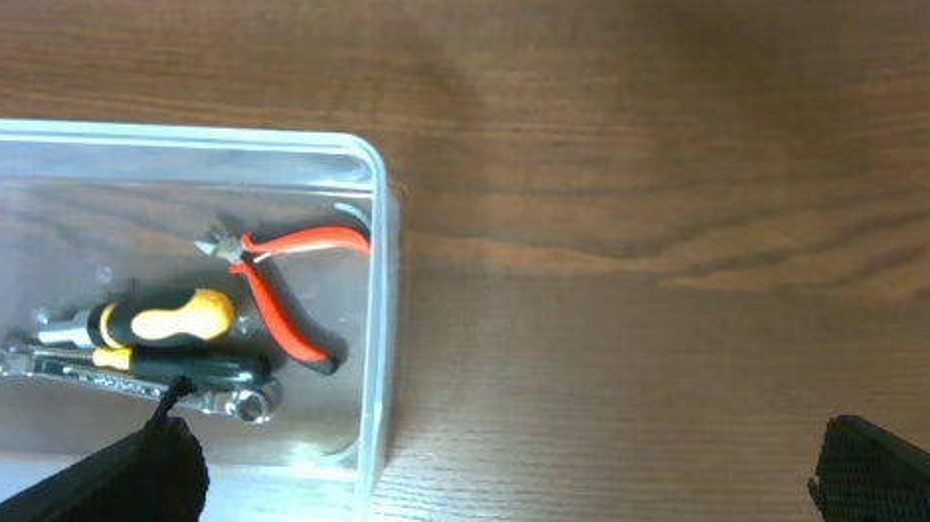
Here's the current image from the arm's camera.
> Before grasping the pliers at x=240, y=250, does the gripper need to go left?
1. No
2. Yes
2
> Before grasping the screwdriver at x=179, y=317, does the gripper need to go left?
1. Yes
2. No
1
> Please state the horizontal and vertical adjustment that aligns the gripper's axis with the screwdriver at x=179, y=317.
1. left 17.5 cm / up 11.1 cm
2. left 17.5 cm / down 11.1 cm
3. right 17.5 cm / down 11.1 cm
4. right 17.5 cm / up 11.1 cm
2
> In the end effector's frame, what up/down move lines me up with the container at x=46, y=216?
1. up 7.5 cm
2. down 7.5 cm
2
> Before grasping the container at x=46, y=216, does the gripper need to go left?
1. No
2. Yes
2
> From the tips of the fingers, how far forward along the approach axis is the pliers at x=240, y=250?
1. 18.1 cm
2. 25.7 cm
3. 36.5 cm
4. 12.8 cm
2
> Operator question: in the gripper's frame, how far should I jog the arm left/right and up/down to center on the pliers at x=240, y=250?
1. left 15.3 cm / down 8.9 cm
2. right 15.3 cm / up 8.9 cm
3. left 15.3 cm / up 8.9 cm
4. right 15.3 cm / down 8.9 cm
1
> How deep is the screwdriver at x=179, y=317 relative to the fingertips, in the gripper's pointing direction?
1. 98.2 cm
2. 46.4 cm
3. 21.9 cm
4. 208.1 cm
3
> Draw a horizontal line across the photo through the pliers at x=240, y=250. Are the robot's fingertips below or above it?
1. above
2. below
2
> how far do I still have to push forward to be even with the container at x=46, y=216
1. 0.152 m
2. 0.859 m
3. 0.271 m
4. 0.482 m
3
